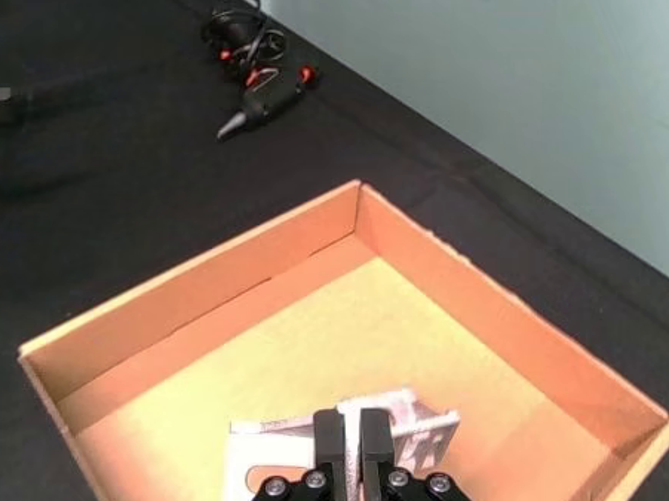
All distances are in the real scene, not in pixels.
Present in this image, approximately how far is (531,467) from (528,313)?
0.070 meters

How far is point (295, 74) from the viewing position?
0.470 metres

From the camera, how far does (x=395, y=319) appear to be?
326 millimetres

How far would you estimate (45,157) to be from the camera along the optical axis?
1.301ft

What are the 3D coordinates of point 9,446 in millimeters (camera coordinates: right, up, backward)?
(-144, -87, -254)

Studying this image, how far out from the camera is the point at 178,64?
0.503 meters

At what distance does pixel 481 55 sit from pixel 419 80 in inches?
4.93

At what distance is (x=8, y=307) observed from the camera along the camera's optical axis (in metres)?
0.306

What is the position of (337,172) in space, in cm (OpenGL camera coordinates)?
(0.2, 5.6, -41.6)

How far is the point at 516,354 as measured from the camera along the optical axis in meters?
0.306

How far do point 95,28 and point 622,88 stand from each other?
0.537 m

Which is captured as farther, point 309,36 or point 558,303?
point 309,36

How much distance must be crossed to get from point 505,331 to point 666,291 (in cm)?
12.8

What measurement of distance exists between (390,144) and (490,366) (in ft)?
0.652

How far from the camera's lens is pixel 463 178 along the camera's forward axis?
423mm

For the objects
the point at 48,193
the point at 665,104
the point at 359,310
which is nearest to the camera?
the point at 359,310

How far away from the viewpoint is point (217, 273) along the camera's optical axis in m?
0.302

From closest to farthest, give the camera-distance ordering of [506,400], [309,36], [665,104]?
[506,400], [665,104], [309,36]

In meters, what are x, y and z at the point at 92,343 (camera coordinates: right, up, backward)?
(-0.112, -0.043, -0.265)

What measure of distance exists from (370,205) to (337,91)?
18.5 cm

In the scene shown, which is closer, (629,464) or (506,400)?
(629,464)

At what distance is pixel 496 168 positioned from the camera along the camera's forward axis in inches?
17.11
